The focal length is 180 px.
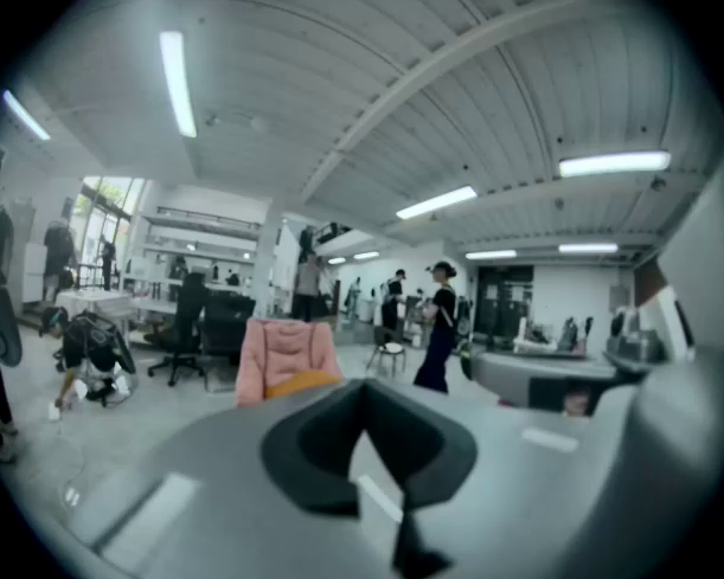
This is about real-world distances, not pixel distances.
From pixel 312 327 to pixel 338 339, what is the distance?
2626mm

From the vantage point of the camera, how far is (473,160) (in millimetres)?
1665

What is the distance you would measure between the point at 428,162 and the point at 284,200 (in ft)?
7.78

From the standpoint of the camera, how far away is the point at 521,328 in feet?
6.41

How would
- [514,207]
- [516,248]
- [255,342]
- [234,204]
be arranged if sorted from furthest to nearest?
[234,204] → [516,248] → [514,207] → [255,342]

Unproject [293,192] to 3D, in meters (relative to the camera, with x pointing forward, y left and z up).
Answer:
(2.935, 1.250, 1.781)

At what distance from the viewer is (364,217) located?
12.473 ft

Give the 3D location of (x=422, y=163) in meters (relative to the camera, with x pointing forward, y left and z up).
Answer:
(1.937, -0.758, 1.586)

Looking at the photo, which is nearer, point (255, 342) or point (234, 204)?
point (255, 342)

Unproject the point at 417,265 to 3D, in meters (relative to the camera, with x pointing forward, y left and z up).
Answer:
(4.658, -1.488, 0.637)

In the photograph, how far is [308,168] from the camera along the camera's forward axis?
2297mm

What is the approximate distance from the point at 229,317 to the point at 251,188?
2327 millimetres

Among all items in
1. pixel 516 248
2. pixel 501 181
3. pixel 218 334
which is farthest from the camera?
pixel 516 248

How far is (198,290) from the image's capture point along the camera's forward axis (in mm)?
1418

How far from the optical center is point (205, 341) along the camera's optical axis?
135.4 centimetres

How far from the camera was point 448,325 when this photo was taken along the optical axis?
1543 millimetres

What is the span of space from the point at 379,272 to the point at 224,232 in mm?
4429

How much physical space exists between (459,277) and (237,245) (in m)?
7.48

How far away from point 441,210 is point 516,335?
4.71 meters

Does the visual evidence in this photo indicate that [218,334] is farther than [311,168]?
No

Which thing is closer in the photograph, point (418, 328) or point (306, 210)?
point (306, 210)

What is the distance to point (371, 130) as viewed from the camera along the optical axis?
5.063 ft

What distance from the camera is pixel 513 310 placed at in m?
4.65
